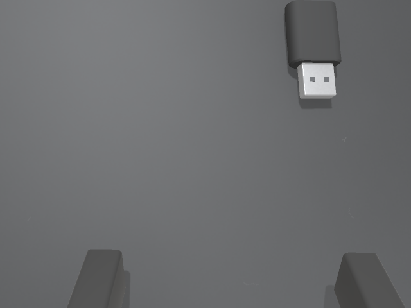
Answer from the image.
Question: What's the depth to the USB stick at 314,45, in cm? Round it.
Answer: ~14 cm

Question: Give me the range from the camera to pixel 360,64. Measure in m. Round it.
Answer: ~0.15 m

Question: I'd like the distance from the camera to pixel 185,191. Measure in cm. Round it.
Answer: ~13 cm

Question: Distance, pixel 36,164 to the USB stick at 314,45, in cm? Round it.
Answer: ~10 cm

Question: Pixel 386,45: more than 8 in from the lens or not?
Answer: No

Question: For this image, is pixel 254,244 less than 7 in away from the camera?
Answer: Yes

